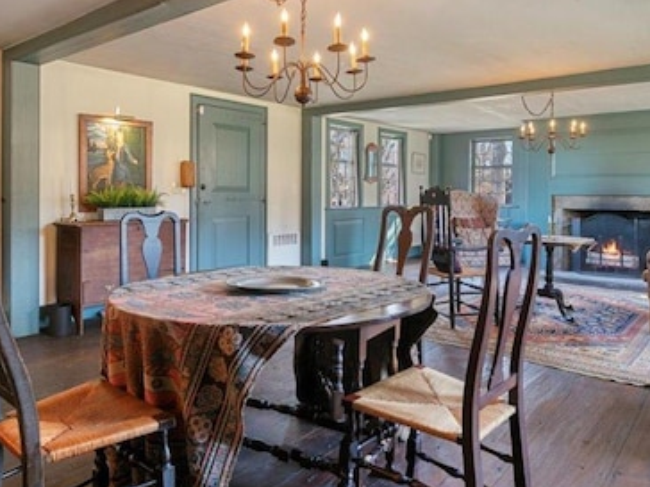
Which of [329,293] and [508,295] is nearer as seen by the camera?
[508,295]

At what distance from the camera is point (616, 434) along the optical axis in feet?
8.64

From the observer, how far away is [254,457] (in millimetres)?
2391

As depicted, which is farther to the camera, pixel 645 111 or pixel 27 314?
pixel 645 111

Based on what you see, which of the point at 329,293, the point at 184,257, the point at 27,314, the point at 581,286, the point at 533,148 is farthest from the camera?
the point at 533,148

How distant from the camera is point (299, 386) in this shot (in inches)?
107

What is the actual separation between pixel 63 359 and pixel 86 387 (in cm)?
202

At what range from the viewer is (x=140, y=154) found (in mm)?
4906

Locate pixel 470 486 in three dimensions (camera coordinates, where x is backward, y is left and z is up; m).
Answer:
(-1.55, -0.41, -0.67)

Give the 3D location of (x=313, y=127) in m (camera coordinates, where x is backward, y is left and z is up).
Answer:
(-6.67, 0.16, 1.52)

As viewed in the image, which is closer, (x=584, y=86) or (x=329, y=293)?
(x=329, y=293)

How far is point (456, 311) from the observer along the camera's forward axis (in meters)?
4.95

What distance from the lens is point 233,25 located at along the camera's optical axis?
3404 mm

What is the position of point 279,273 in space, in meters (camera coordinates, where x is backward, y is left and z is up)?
(-2.65, 0.23, -0.14)

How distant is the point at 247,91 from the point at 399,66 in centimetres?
179

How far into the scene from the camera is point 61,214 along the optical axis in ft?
14.5

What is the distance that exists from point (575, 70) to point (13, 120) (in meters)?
4.77

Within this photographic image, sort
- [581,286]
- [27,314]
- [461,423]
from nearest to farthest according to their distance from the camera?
[461,423], [27,314], [581,286]

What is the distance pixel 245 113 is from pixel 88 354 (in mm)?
3258

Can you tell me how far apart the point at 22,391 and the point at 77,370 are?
2.20 m

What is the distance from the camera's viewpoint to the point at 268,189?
635cm

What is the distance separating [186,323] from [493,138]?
8058 millimetres

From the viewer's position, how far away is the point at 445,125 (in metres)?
8.50
